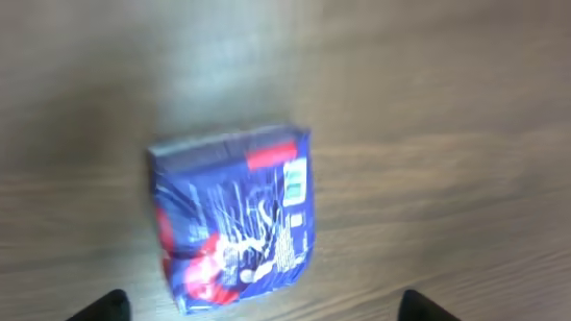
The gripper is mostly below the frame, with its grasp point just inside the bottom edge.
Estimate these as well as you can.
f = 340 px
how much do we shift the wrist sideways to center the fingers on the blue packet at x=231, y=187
1.8 cm to the left.

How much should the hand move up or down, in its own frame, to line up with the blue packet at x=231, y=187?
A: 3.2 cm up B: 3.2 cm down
B

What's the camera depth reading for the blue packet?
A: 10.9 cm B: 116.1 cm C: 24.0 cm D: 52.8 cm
C

